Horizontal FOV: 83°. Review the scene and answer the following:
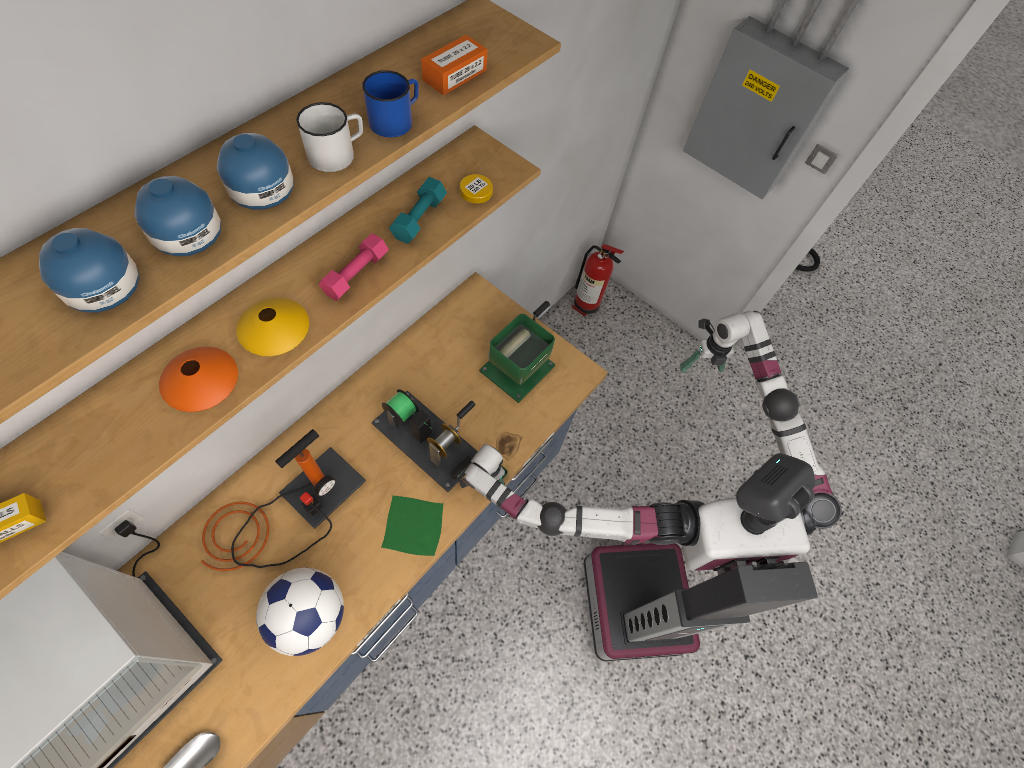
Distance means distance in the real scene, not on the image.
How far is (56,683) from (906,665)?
3008mm

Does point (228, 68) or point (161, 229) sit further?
point (228, 68)

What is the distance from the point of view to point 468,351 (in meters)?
2.017

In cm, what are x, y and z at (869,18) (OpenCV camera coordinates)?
(108.7, -111.1, 176.0)

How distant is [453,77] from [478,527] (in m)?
1.597

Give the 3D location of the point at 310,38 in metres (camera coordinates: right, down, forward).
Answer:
(-0.362, -0.620, 1.039)

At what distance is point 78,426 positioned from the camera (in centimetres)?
110.3

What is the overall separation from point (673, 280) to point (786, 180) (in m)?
0.848

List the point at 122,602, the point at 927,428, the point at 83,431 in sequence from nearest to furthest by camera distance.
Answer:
the point at 83,431, the point at 122,602, the point at 927,428

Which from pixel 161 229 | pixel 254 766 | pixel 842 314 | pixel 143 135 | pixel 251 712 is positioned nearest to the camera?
pixel 161 229

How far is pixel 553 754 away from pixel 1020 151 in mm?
5155

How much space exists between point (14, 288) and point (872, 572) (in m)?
3.191

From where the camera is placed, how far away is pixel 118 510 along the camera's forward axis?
1.444 metres

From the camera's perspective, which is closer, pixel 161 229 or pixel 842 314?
pixel 161 229

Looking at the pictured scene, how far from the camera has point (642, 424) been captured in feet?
9.667

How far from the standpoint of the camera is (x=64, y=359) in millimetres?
797

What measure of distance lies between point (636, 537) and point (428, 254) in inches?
34.07

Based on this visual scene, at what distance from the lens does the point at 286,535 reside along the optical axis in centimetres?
167.8

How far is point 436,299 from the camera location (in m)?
2.078

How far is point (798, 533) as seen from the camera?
1460 millimetres

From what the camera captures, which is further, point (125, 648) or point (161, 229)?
point (125, 648)

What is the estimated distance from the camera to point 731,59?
2001mm

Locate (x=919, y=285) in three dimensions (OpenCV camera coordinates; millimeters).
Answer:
(2496, -603, 3546)
